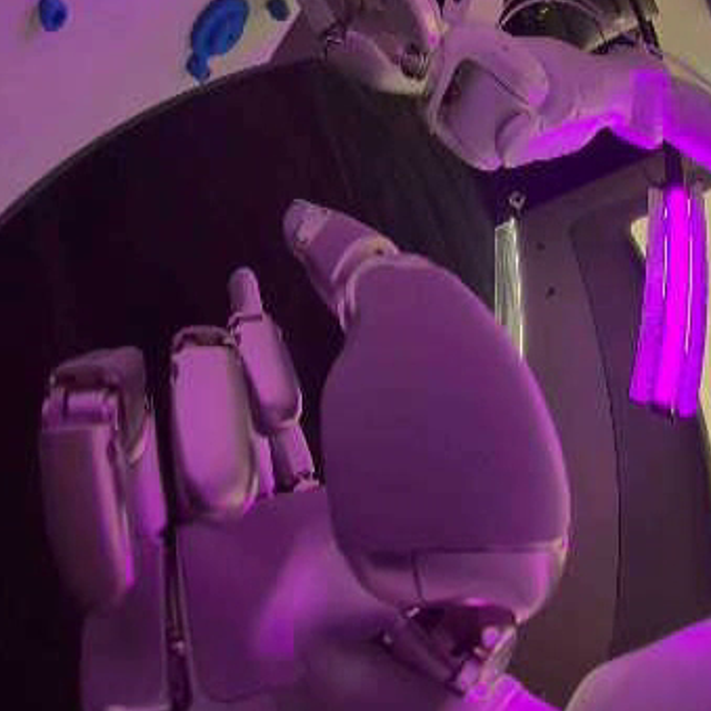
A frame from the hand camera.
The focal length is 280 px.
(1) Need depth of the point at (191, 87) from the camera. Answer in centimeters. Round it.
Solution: 22cm
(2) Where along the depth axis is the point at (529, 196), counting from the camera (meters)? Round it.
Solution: 2.19m
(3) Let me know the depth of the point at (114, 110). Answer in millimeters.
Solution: 144mm
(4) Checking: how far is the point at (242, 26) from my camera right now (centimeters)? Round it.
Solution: 17cm
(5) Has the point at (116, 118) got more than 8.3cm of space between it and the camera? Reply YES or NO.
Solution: YES
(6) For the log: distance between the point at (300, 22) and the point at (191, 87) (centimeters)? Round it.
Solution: 18cm
